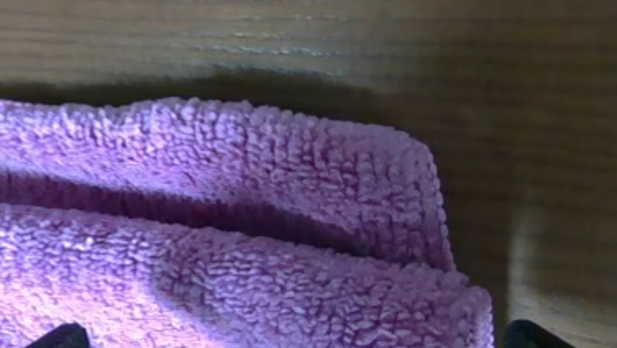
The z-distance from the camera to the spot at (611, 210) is 0.104 meters.
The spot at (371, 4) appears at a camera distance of 0.110 meters.
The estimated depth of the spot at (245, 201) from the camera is 0.117 meters.
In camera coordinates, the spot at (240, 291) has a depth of 0.102 meters.
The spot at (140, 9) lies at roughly 0.128 meters from the camera.
